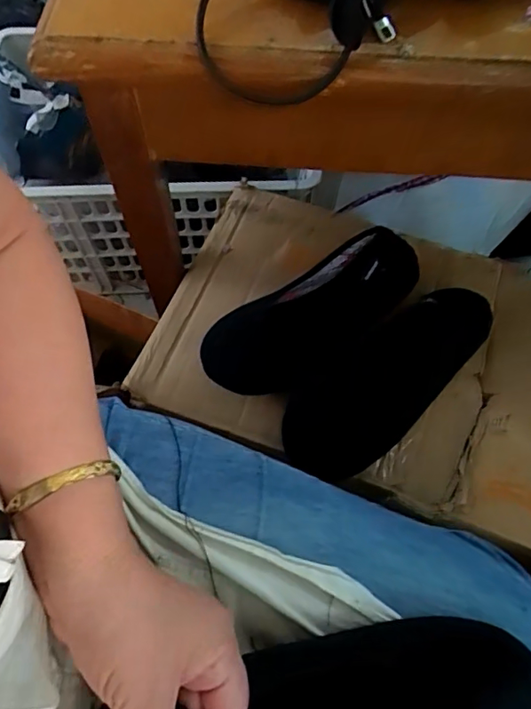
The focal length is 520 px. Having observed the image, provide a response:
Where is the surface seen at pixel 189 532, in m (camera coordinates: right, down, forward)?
(-0.049, 0.114, 0.334)

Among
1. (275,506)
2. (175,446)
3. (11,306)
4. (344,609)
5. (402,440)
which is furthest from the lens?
(402,440)

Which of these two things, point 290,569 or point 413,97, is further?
point 413,97

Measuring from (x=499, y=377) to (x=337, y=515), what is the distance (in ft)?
1.038

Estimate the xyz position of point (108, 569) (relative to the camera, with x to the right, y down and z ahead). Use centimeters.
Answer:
(-7.6, 10.4, 25.2)

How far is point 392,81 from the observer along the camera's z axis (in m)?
0.365

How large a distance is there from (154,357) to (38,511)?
329 millimetres

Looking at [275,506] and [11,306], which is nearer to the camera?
[11,306]

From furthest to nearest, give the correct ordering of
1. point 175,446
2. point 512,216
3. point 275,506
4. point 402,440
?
point 512,216
point 402,440
point 175,446
point 275,506

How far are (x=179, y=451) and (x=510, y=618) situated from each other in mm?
240

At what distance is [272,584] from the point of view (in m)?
0.322

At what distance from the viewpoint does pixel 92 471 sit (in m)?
0.269

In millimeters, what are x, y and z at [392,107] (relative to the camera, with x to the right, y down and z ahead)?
(94, -182, 383)

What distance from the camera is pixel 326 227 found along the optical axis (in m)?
0.646

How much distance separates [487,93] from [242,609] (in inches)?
15.36

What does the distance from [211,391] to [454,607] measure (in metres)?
0.305

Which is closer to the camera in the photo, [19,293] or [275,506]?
[19,293]

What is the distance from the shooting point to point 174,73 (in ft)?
1.191

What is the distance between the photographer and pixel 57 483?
0.846ft

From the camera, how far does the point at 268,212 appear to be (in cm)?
65.9

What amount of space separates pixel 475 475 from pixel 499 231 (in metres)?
0.509

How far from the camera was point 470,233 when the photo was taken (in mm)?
872

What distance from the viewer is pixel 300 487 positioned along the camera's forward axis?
0.373m
